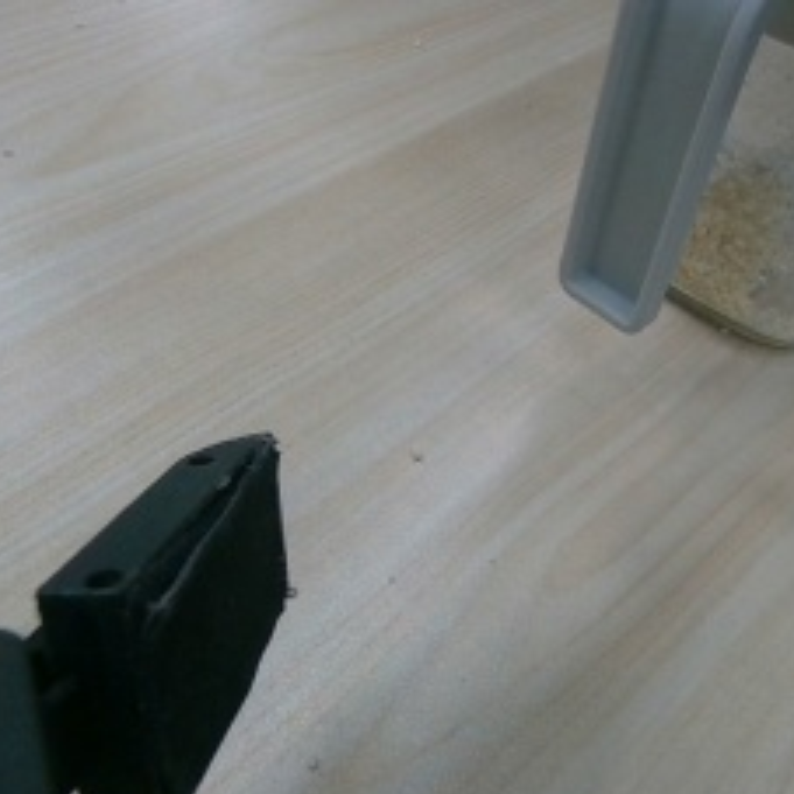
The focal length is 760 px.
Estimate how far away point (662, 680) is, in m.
0.133
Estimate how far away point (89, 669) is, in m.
0.064
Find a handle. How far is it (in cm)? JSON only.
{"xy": [687, 40], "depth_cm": 11.6}
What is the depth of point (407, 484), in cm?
15.3
